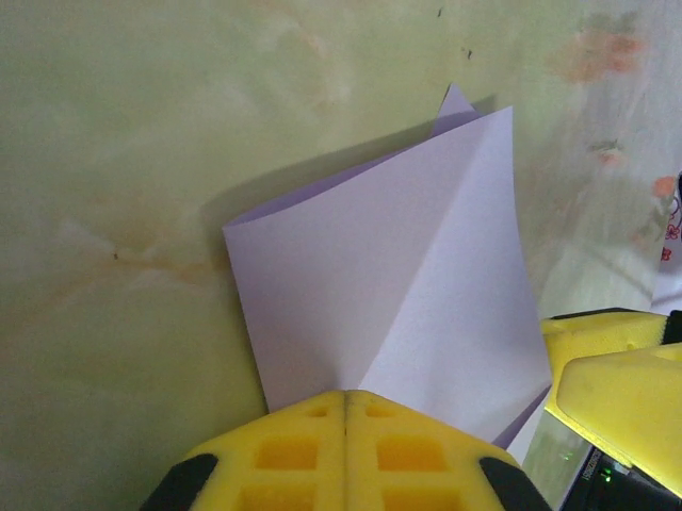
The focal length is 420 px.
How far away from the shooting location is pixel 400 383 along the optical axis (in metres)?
0.107

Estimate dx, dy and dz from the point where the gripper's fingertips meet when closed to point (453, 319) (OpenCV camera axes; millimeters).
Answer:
(31, -11, 24)

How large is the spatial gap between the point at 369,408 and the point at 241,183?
0.160 ft

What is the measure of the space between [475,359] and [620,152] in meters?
0.203

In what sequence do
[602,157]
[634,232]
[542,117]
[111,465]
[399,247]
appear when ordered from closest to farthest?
[111,465] → [399,247] → [542,117] → [602,157] → [634,232]

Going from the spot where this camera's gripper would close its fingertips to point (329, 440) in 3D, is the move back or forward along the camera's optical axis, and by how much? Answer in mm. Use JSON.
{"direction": "back", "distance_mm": 26}

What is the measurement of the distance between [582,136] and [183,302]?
0.648ft

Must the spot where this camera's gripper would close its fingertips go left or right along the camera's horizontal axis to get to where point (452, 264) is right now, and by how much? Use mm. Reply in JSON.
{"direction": "right", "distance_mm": 29}

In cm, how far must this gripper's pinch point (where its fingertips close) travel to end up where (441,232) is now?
4.5

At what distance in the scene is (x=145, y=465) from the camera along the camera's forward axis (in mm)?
64

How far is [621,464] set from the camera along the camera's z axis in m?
0.385

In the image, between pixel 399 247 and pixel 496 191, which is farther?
pixel 496 191

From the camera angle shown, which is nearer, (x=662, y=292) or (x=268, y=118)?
(x=268, y=118)

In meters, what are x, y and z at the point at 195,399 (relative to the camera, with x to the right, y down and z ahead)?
(-0.024, 0.024, 0.068)

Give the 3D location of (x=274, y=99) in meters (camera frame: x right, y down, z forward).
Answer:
(-0.011, -0.025, 0.068)

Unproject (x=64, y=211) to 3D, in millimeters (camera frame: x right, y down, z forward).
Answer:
(-33, -5, 50)

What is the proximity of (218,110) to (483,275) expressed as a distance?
93 mm

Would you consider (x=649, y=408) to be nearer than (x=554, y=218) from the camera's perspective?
Yes

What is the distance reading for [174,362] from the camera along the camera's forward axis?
0.064m

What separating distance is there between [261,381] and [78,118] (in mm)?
51

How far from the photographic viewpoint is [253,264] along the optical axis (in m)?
0.071

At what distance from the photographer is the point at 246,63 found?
0.208 ft

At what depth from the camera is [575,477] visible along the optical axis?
36.7 cm

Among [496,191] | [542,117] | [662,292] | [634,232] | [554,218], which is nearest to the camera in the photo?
[496,191]

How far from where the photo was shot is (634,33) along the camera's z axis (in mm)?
226

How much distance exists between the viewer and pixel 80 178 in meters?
0.050
